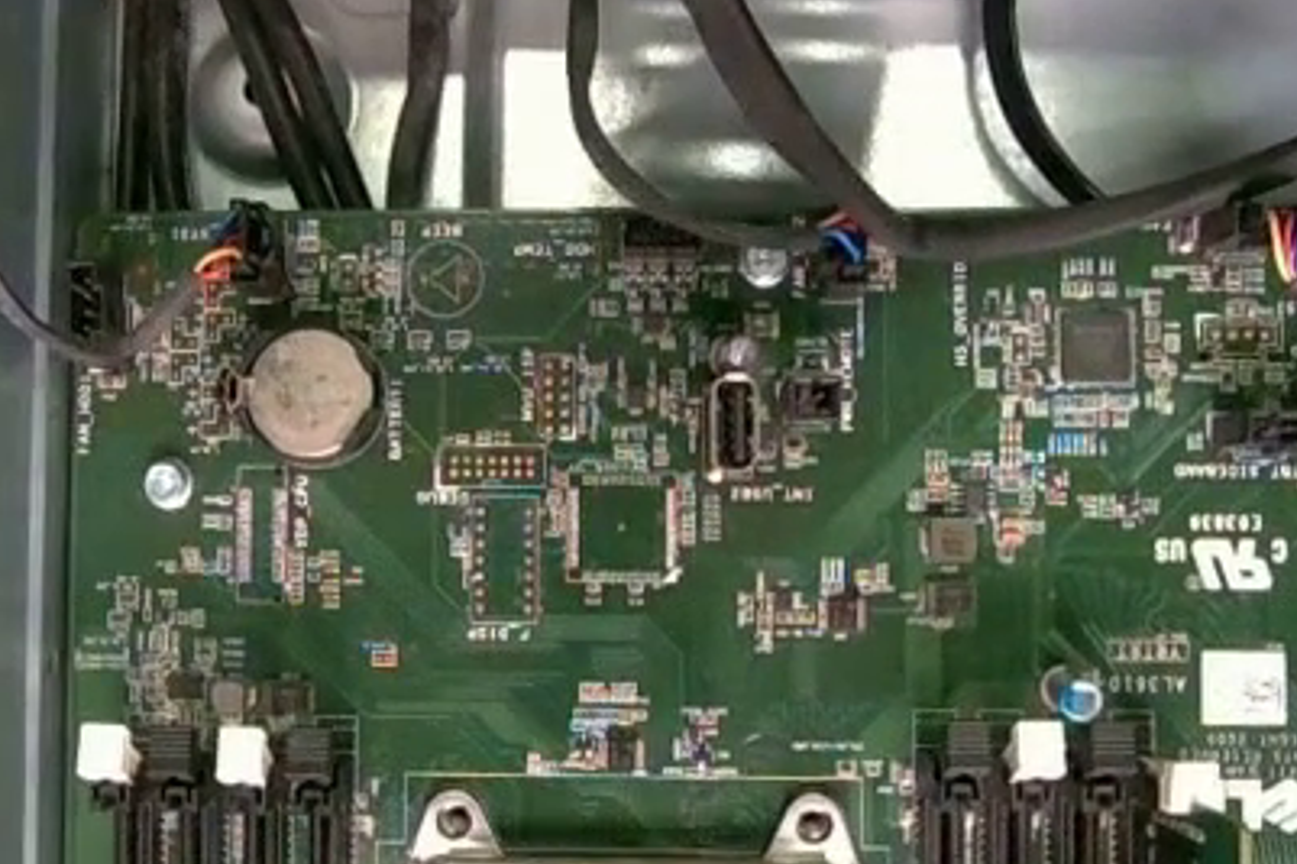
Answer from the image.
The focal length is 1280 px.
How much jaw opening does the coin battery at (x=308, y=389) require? 0.020 m
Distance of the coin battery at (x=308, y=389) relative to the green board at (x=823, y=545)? 0.083 m
